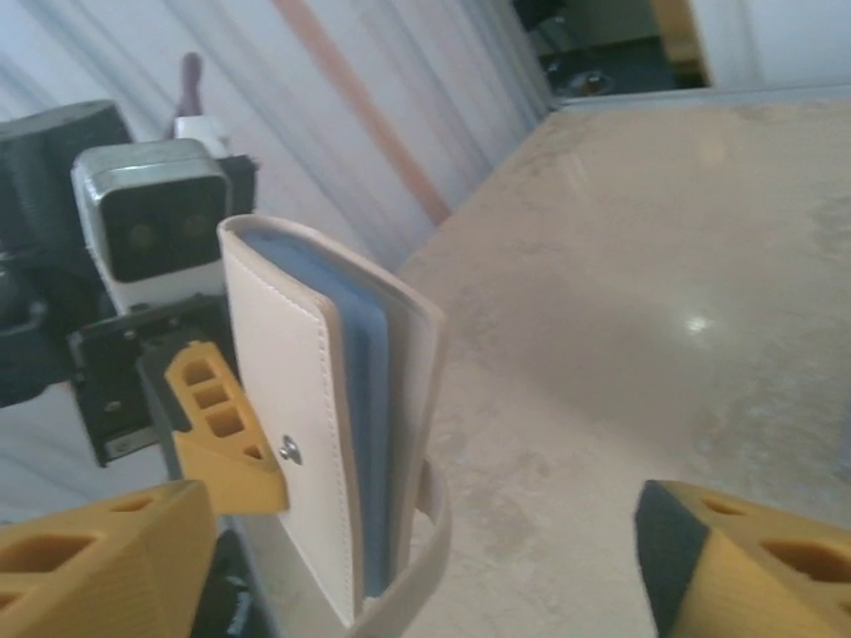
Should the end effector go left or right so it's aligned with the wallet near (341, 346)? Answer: left
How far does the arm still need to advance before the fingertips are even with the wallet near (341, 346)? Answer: 0.027m
